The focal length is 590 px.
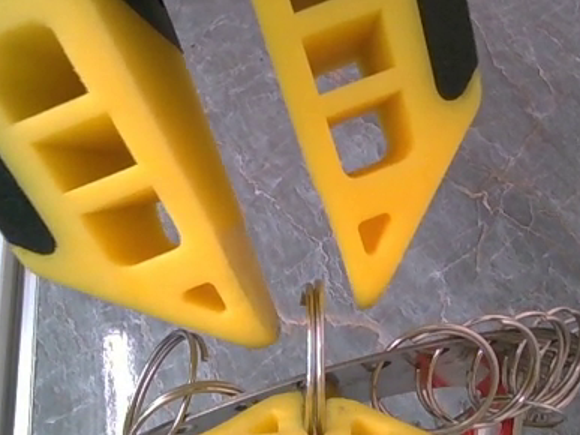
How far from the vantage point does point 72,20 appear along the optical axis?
2.88 inches

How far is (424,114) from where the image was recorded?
3.20 inches

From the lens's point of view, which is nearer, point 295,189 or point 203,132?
point 203,132

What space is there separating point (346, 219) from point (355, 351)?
200 millimetres

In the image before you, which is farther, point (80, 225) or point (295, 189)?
point (295, 189)

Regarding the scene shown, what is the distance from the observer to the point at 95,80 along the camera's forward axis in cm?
7.6

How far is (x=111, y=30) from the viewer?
0.076m

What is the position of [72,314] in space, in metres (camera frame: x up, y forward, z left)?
(-0.049, 0.307, 0.111)

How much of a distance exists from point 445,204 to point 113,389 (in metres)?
0.190

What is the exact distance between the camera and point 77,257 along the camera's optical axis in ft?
0.276

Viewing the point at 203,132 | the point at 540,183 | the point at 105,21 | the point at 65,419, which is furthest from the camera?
the point at 540,183

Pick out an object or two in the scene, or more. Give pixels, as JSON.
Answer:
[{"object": "small split ring", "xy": [313, 339]}, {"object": "keyring", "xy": [315, 371]}]

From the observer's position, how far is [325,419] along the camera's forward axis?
8.2cm

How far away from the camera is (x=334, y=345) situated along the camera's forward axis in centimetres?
27.7

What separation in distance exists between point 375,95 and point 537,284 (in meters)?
0.231

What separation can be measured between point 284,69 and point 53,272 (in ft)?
0.142

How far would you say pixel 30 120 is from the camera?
0.077 meters

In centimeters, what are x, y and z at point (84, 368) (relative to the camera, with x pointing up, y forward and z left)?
(-7.3, 29.0, 9.9)
